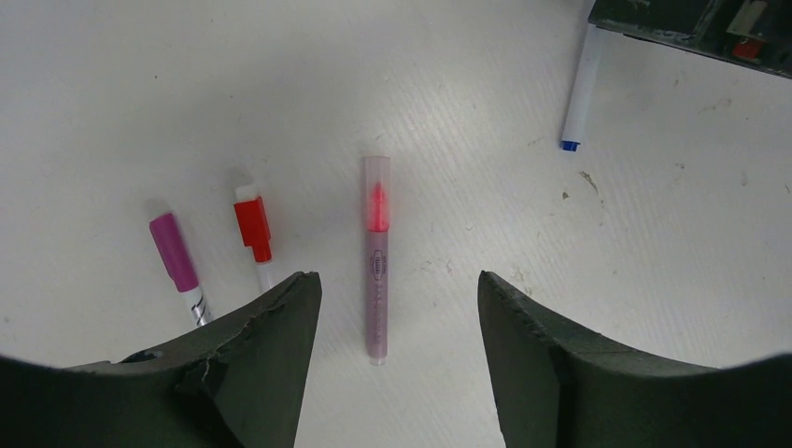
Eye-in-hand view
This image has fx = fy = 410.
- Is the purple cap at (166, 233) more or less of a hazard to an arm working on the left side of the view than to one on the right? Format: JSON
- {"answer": "more"}
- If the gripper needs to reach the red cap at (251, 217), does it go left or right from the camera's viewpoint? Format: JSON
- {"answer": "left"}
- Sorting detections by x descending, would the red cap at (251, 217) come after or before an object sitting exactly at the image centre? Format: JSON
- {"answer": "after"}
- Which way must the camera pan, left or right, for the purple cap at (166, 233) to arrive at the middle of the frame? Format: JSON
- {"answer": "left"}
